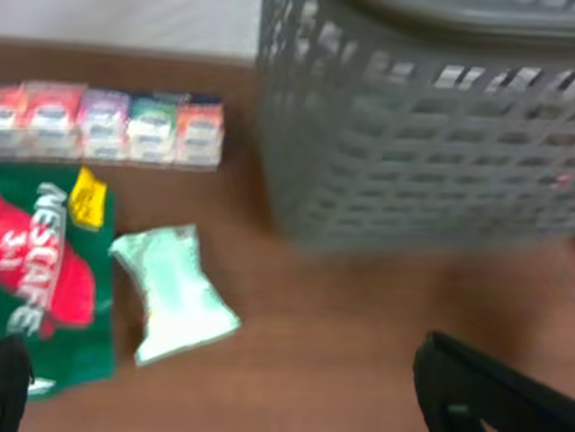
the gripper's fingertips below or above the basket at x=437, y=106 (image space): Below
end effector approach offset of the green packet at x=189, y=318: 18.3 centimetres
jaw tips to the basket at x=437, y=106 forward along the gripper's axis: 16.2 centimetres
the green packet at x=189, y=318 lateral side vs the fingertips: Left
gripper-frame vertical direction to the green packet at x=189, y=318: Down
